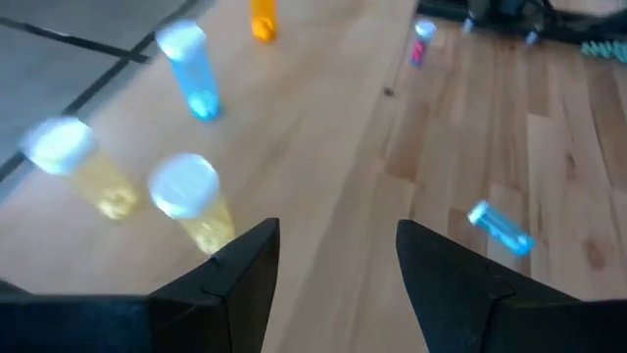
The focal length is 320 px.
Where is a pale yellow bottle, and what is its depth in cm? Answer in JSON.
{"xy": [60, 143], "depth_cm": 14.6}
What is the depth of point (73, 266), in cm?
17.6
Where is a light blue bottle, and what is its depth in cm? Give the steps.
Location: (181, 38)
Endpoints: (173, 23), (219, 114)
Apparent size = √((219 − 173)² + (114 − 23)²) = 102 px
Actual size ≈ 6.6 cm
Distance = focal length × actual size ÷ apparent size = 320 × 6.6 ÷ 102 = 20.7 cm
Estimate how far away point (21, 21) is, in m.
1.940
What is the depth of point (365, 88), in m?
0.259
